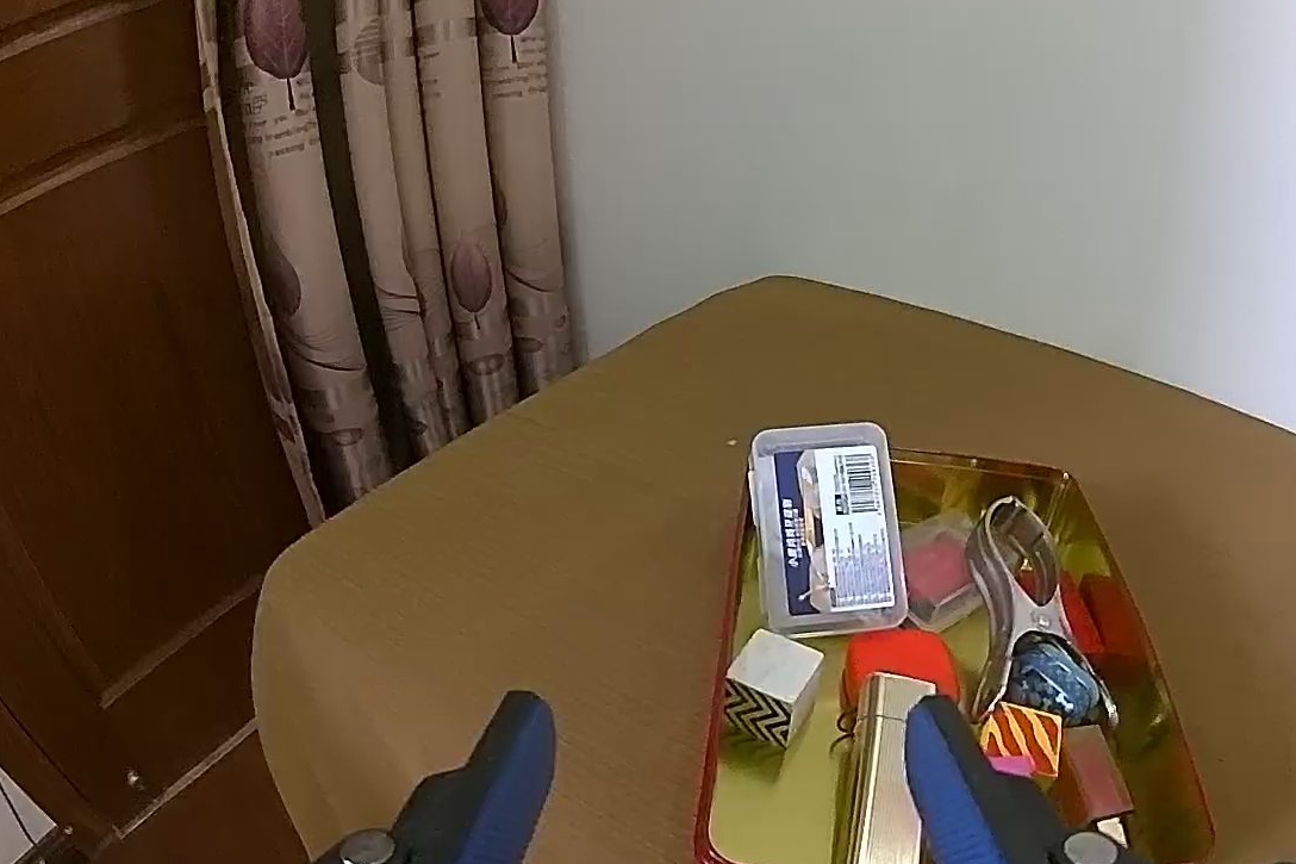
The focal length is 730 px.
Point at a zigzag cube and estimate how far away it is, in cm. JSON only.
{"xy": [773, 701], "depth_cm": 27.0}
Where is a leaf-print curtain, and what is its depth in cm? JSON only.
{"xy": [407, 162], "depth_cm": 71.0}
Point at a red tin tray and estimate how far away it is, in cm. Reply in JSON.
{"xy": [1141, 688], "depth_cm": 26.8}
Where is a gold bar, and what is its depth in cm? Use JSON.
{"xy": [878, 788], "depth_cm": 23.9}
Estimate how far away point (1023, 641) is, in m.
0.295
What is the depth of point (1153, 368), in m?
0.602
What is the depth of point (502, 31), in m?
0.708
